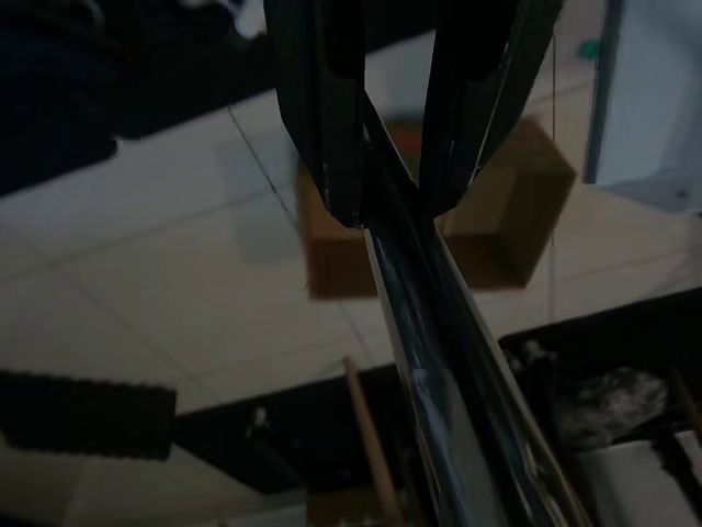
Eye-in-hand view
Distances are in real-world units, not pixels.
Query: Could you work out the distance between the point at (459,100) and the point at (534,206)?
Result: About 76.5 cm apart.
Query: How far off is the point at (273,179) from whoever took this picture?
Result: Its depth is about 79.2 cm.
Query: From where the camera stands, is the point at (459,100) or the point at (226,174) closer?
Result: The nearer one is the point at (459,100).
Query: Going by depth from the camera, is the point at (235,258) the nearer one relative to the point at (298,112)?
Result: no
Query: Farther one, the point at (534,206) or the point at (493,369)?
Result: I'd go with the point at (534,206).
